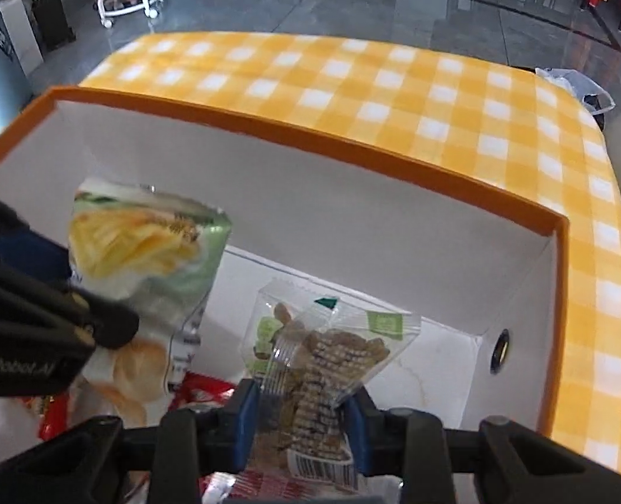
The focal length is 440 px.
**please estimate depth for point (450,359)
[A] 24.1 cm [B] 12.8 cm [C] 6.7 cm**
[A] 24.1 cm

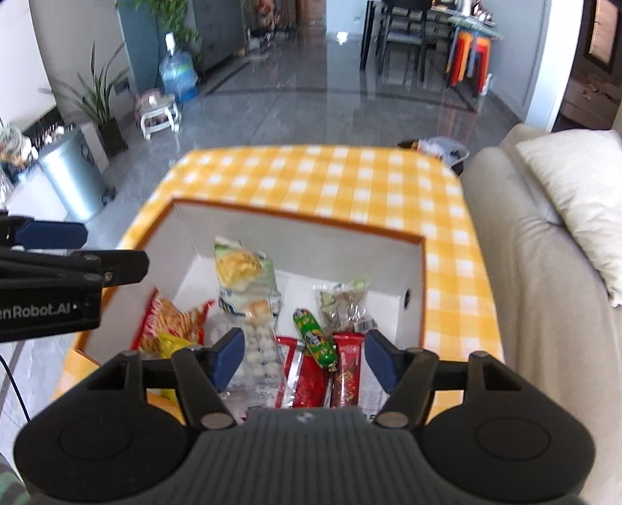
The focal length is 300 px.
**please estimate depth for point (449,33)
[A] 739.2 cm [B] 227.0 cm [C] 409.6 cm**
[B] 227.0 cm

